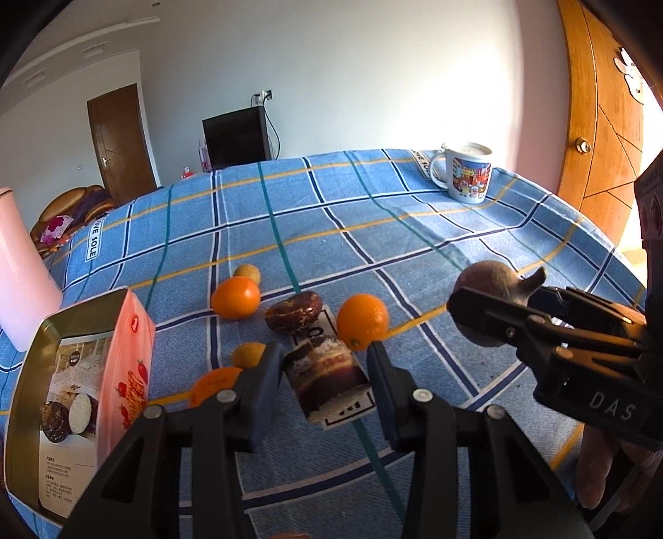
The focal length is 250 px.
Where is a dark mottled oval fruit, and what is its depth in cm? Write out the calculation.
Location: (293, 312)
Opposite edges: (268, 326), (322, 301)
Size in the image = √((322 − 268)² + (326 − 301)²) = 60 px
Real size ≈ 4.2 cm
Depth = focal length × real size / size in the image = 250 × 4.2 / 60 = 17.5 cm
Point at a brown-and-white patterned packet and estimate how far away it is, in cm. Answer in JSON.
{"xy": [327, 379], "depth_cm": 10.0}
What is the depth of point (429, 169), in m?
0.385
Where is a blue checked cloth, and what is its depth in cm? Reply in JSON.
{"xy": [373, 232], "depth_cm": 29.5}
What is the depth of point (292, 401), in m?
0.142
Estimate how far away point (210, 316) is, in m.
0.201
